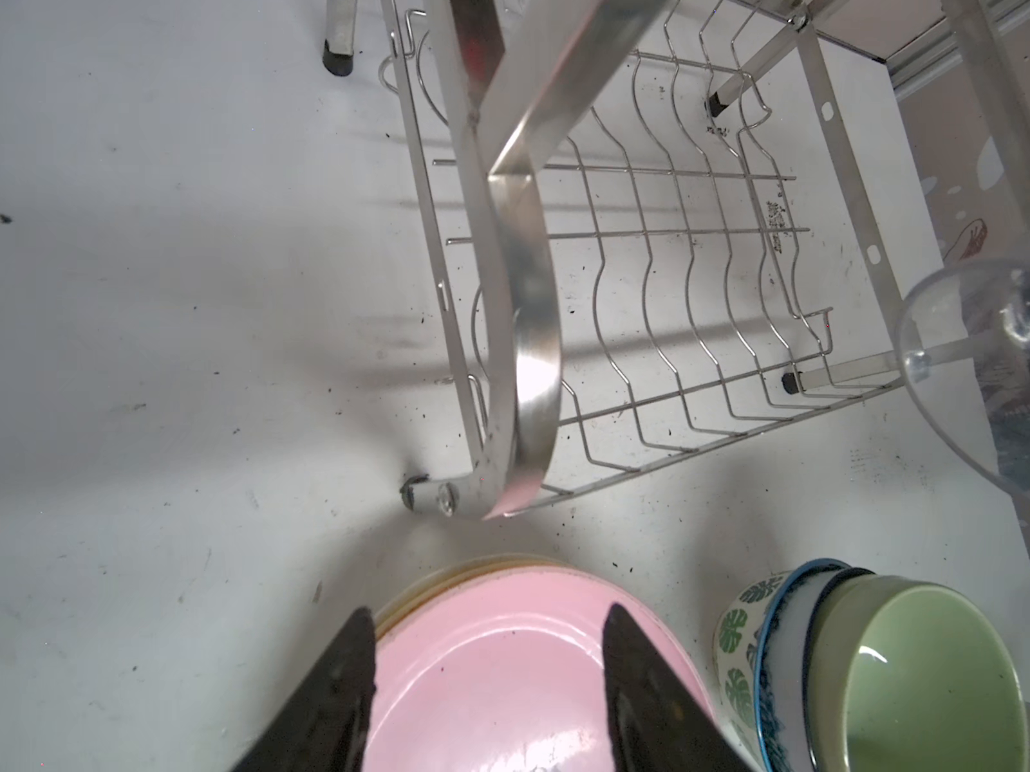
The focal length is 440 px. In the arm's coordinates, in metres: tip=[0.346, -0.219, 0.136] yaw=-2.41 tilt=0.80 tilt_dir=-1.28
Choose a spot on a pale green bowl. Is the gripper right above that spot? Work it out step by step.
Pale green bowl: pixel (915, 674)
Spot straight below the gripper: (377, 554)
Error right in the image ≈ 0.270 m
Error up in the image ≈ -0.063 m
Image right, in the arm's axes = (cos(yaw), sin(yaw)) = (cos(-2.41), sin(-2.41)) = (-0.744, -0.668)
Image up, in the arm's axes = (-sin(yaw), cos(yaw)) = (0.668, -0.744)
Move = error right × image right + error up × image up = 0.270 × (-0.744, -0.668) + (-0.063) × (0.668, -0.744) = (-0.243, -0.133) m
New position = tip + move = (0.346, -0.219) + (-0.243, -0.133) = (0.103, -0.352) m
Distance to move = √((-0.243)² + (-0.133)²) = 0.277 m
Lined up (within 0.02 m)? 0.277 ≥ 0.02, so no
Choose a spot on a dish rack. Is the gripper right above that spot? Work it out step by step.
Dish rack: pixel (530, 374)
Spot straight below the gripper: (377, 554)
Error right in the image ≈ 0.002 m
Error up in the image ≈ 0.049 m
Image right, in the arm's axes = (cos(yaw), sin(yaw)) = (cos(-2.41), sin(-2.41)) = (-0.744, -0.668)
Image up, in the arm's axes = (-sin(yaw), cos(yaw)) = (0.668, -0.744)
Move = error right × image right + error up × image up = 0.002 × (-0.744, -0.668) + 0.049 × (0.668, -0.744) = (0.031, -0.038) m
New position = tip + move = (0.346, -0.219) + (0.031, -0.038) = (0.377, -0.257) m
Distance to move = √(0.031² + (-0.038)²) = 0.049 m
Lined up (within 0.02 m)? 0.049 ≥ 0.02, so no
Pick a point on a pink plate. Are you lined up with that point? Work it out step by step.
Pink plate: pixel (486, 674)
Spot straight below the gripper: (377, 554)
Error right in the image ≈ 0.046 m
Error up in the image ≈ -0.046 m
Image right, in the arm's axes = (cos(yaw), sin(yaw)) = (cos(-2.41), sin(-2.41)) = (-0.744, -0.668)
Image up, in the arm's axes = (-sin(yaw), cos(yaw)) = (0.668, -0.744)
Move = error right × image right + error up × image up = 0.046 × (-0.744, -0.668) + (-0.046) × (0.668, -0.744) = (-0.065, 0.003) m
New position = tip + move = (0.346, -0.219) + (-0.065, 0.003) = (0.281, -0.216) m
Distance to move = √((-0.065)² + 0.003²) = 0.065 m
Lined up (within 0.02 m)? 0.065 ≥ 0.02, so no
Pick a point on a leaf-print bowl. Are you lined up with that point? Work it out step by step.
Leaf-print bowl: pixel (734, 642)
Spot straight below the gripper: (377, 554)
Error right in the image ≈ 0.188 m
Error up in the image ≈ -0.049 m
Image right, in the arm's axes = (cos(yaw), sin(yaw)) = (cos(-2.41), sin(-2.41)) = (-0.744, -0.668)
Image up, in the arm's axes = (-sin(yaw), cos(yaw)) = (0.668, -0.744)
Move = error right × image right + error up × image up = 0.188 × (-0.744, -0.668) + (-0.049) × (0.668, -0.744) = (-0.173, -0.089) m
New position = tip + move = (0.346, -0.219) + (-0.173, -0.089) = (0.173, -0.308) m
Distance to move = √((-0.173)² + (-0.089)²) = 0.195 m
Lined up (within 0.02 m)? 0.195 ≥ 0.02, so no
